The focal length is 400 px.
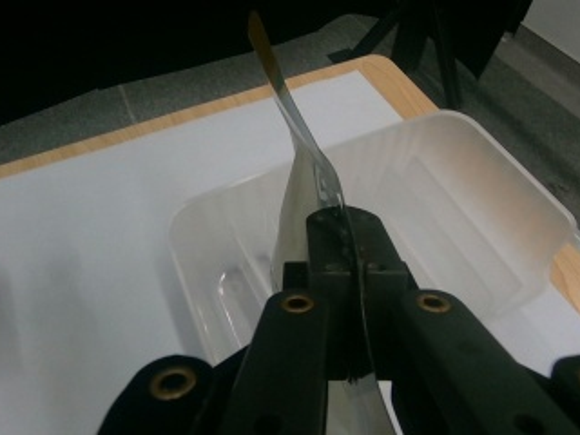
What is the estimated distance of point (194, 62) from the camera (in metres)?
1.312

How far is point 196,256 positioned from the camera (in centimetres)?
28.8

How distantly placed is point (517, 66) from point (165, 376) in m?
1.822

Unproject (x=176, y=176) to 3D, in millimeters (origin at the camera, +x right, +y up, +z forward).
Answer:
(-106, 38, 377)

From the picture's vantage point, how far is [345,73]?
0.484 metres

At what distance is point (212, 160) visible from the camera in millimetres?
388

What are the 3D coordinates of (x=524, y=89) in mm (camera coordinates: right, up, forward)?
(879, 478, 1430)

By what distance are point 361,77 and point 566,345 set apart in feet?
1.111

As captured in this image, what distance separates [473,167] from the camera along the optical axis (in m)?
0.296

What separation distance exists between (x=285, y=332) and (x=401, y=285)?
0.028 metres

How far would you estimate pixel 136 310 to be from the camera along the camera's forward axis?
0.305 meters

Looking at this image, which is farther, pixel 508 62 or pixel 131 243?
pixel 508 62

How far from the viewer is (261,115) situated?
1.388 ft

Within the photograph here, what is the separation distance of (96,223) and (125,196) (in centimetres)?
3.4

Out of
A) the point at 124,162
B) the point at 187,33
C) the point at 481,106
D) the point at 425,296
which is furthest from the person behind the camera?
the point at 481,106

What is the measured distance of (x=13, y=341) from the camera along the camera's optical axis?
294 mm

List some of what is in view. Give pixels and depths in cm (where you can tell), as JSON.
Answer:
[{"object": "tub", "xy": [501, 182], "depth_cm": 28.0}, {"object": "thin packet", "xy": [294, 154]}]
